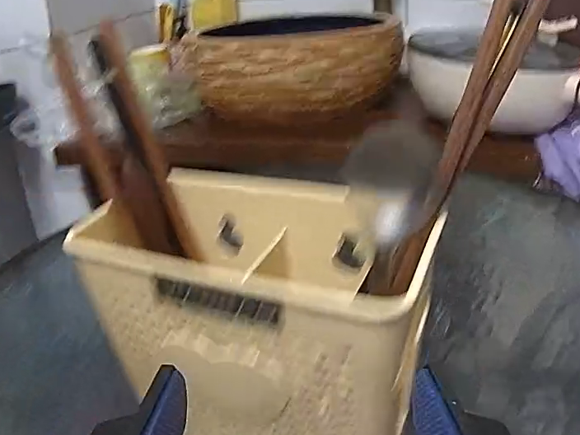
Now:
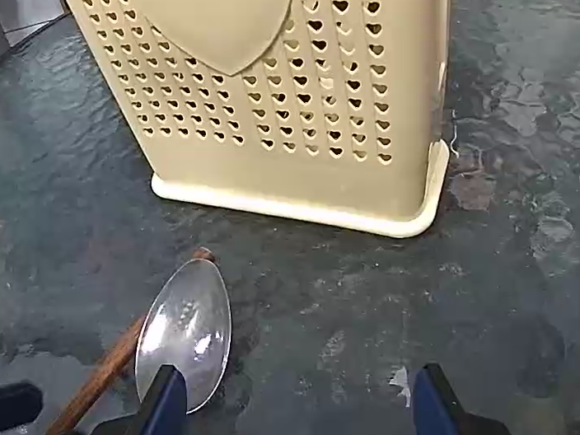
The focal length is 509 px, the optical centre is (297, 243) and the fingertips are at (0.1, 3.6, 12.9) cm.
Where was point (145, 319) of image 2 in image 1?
out of view
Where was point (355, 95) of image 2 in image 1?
out of view
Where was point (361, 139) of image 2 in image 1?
out of view
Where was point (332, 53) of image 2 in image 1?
[314, 434]
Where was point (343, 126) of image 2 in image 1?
out of view
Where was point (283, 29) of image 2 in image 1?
[279, 415]
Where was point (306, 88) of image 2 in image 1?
out of view
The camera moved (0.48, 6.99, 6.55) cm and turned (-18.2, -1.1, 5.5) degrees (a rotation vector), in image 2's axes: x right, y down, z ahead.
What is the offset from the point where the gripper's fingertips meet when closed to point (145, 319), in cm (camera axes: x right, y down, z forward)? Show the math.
Match in image 1: out of view, so can't triangulate
Depth ~ 17.5 cm
Right of the camera ~ -5.4 cm
Down from the camera ~ 2.7 cm
From the fingertips = (right, down, depth) - fingertips = (-5.4, 2.7, 17.5) - (0.1, 3.6, 12.9) = (-5.5, -0.9, 4.6) cm
Between the fingers? no
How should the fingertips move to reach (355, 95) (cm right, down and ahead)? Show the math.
Match in image 1: out of view, so can't triangulate
Depth ~ 15.8 cm
Right of the camera ~ 1.9 cm
Down from the camera ~ -4.8 cm
From the fingertips = (right, down, depth) - fingertips = (1.9, -4.8, 15.8) - (0.1, 3.6, 12.9) = (1.8, -8.4, 2.9) cm
Between the fingers? no
